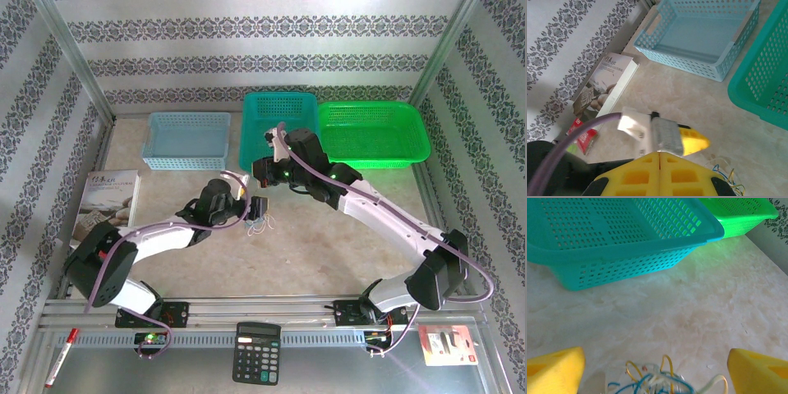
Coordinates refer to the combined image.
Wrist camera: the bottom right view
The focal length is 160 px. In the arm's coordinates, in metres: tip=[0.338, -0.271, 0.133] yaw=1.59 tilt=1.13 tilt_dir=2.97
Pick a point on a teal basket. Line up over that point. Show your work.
Teal basket: at (608, 239)
Where the gripper would land: (618, 384)
Gap right in the image: about -0.053 m
Gap up in the image: about 0.231 m
Image right, in the arm's axes = (cos(yaw), sin(yaw)) = (cos(1.59), sin(1.59)) = (-0.019, 1.000)
Image up, in the arm's axes = (-sin(yaw), cos(yaw)) = (-1.000, -0.019)
Move = gap right * image right + gap up * image up = -0.053 * (-0.019, 1.000) + 0.231 * (-1.000, -0.019) = (-0.230, -0.057) m
New position = tip + move = (0.338, -0.271) + (-0.230, -0.057) = (0.108, -0.328) m
Distance to move = sqrt((-0.230)^2 + (-0.057)^2) = 0.237 m
Lined up before moving (within 0.02 m)? 0.237 >= 0.02, so no
